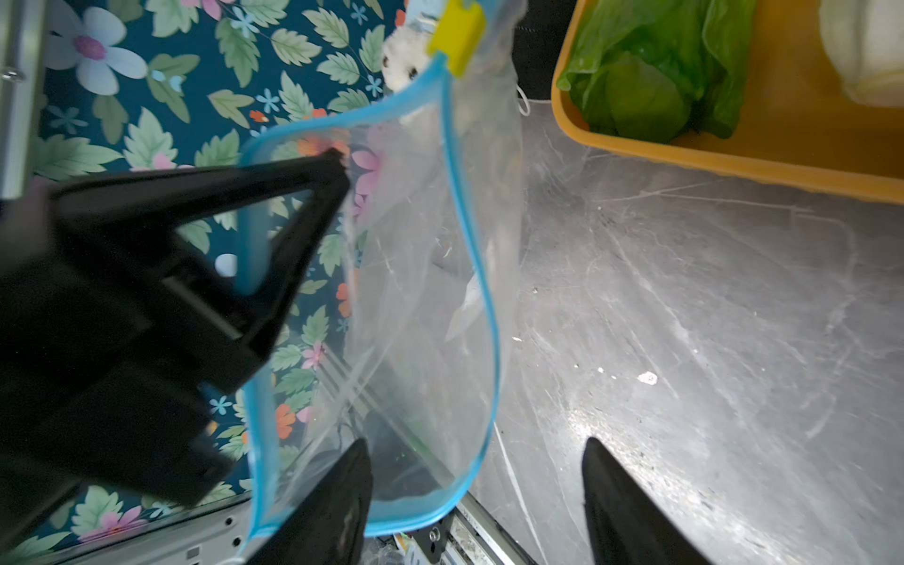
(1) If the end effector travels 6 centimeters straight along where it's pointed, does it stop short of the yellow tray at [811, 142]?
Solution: yes
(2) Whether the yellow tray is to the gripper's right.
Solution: yes
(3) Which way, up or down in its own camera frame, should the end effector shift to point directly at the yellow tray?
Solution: up
